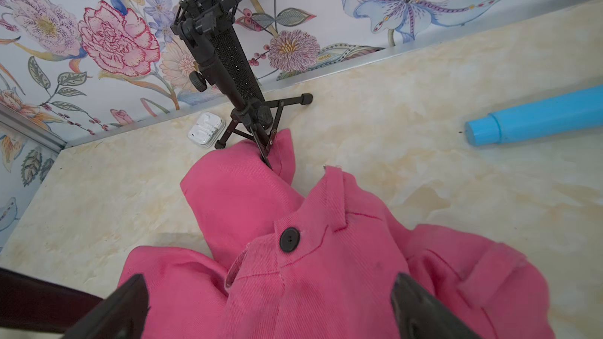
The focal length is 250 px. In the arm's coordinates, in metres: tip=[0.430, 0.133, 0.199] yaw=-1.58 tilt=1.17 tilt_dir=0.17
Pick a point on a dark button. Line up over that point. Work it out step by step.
Dark button: pixel (285, 245)
Where the gripper would land: (350, 331)
Gap right in the image ≈ -0.025 m
Gap up in the image ≈ 0.047 m
Image right, in the arm's axes = (cos(yaw), sin(yaw)) = (cos(-1.58), sin(-1.58)) = (-0.009, -1.000)
Image up, in the arm's axes = (-sin(yaw), cos(yaw)) = (1.000, -0.009)
Move = gap right × image right + gap up × image up = -0.025 × (-0.009, -1.000) + 0.047 × (1.000, -0.009) = (0.047, 0.025) m
Target = tip + move = (0.430, 0.133) + (0.047, 0.025) = (0.477, 0.158) m
Distance to move = √(0.047² + 0.025²) = 0.053 m
Lined up before moving (within 0.02 m)? 0.053 ≥ 0.02, so no
